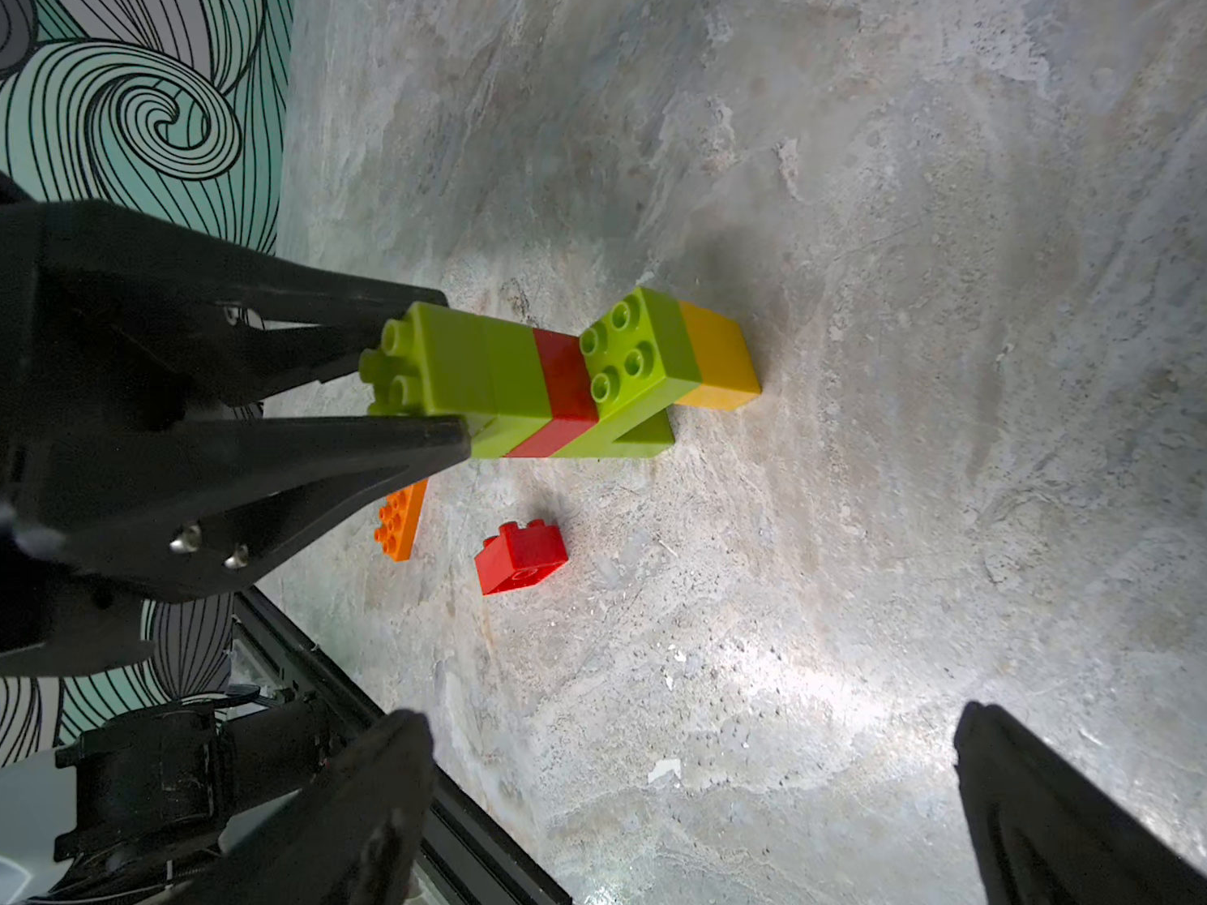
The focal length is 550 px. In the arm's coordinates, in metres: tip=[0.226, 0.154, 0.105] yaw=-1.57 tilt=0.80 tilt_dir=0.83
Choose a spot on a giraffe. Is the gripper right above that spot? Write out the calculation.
Giraffe: pixel (564, 383)
Spot straight below the gripper: (884, 604)
Gap right in the image: about -0.088 m
Gap up in the image: about 0.068 m
Image right, in the arm's axes = (cos(yaw), sin(yaw)) = (cos(-1.57), sin(-1.57)) = (0.001, -1.000)
Image up, in the arm's axes = (-sin(yaw), cos(yaw)) = (1.000, 0.001)
Move = gap right * image right + gap up * image up = -0.088 * (0.001, -1.000) + 0.068 * (1.000, 0.001) = (0.068, 0.088) m
New position = tip + move = (0.226, 0.154) + (0.068, 0.088) = (0.294, 0.242) m
Length of the move = sqrt(0.068^2 + 0.088^2) = 0.111 m
Lined up (within 0.02 m)? 0.111 >= 0.02, so no
